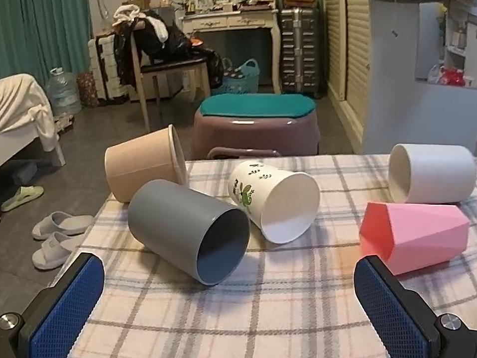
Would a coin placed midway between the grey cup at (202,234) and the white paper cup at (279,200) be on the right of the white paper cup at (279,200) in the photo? No.
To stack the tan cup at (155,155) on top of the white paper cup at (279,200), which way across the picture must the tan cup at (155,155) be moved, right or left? Right.
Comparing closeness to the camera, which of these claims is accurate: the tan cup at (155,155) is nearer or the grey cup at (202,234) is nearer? The grey cup is nearer.
